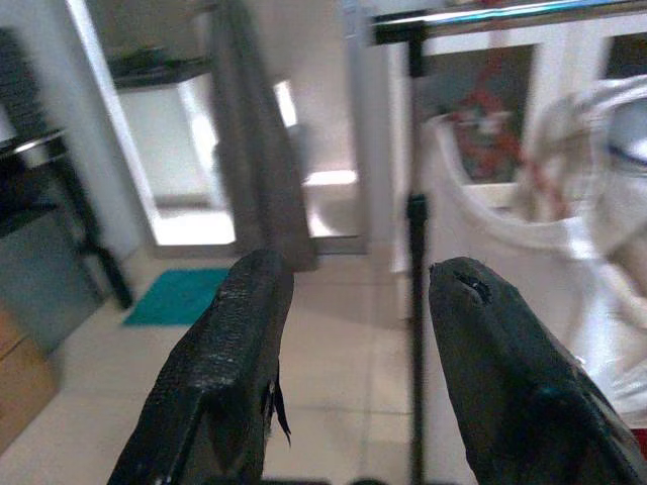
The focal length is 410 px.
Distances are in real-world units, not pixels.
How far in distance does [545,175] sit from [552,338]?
0.495 meters

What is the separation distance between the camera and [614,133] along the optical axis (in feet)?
1.406

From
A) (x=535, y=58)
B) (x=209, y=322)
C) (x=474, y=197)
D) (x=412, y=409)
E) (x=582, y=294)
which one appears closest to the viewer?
(x=209, y=322)

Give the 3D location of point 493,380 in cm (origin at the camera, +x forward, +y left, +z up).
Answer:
(6.6, -2.7, -2.2)

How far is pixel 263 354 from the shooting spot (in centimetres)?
6.7

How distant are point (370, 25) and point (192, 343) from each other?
1.179 ft

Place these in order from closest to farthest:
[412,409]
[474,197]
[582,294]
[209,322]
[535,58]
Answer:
[209,322]
[582,294]
[474,197]
[412,409]
[535,58]

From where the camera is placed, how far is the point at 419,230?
1.473 ft

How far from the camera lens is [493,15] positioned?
0.337 m

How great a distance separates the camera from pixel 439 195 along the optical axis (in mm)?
462

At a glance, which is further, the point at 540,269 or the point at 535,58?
the point at 535,58

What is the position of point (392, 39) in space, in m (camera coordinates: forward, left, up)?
(0.362, -0.057, 0.181)

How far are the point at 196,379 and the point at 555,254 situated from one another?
1.020ft

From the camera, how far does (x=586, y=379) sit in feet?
0.206

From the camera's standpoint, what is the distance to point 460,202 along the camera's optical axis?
426mm

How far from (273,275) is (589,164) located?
0.460 meters

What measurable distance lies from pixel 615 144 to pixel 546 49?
0.523 m

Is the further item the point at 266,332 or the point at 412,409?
the point at 412,409

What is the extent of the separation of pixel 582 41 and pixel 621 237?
57.8 centimetres

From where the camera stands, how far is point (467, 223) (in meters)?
0.419

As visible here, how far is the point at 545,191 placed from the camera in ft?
1.621

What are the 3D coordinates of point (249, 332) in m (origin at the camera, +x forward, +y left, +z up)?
(0.066, 0.013, -0.014)

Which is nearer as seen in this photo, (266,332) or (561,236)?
(266,332)
